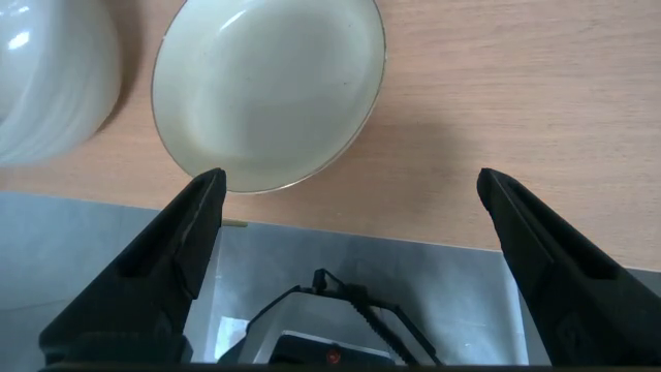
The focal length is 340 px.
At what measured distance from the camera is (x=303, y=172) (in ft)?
0.646

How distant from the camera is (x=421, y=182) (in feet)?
0.616

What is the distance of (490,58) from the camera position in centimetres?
19.2

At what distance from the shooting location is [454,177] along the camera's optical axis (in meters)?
0.184

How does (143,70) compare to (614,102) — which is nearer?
(614,102)

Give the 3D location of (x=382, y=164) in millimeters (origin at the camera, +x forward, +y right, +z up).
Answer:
(196, 30, 12)

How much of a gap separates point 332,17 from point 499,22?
104 millimetres

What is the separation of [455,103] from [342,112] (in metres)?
0.066

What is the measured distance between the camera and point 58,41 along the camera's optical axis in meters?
0.199

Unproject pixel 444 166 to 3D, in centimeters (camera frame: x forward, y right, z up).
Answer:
(18.6, 6.2, 1.0)

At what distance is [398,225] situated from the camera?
0.186 meters

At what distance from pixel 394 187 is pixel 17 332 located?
67.5 cm

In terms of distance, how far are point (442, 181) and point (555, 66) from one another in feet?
0.283

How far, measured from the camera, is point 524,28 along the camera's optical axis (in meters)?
0.191

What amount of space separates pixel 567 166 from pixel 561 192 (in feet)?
0.045

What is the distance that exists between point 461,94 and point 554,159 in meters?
0.059

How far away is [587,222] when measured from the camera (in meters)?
0.162

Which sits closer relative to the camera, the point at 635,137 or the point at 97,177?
the point at 635,137

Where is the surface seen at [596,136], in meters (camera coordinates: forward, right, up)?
(0.169, 0.133, 0.025)

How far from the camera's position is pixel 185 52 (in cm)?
24.1
